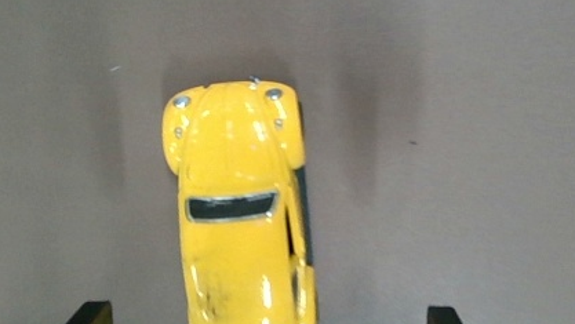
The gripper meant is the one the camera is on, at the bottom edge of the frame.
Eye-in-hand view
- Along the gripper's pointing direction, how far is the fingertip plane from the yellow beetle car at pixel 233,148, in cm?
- 1.6 cm
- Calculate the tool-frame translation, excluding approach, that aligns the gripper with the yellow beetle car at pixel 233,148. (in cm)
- 1.4 cm to the left, 5.0 cm up
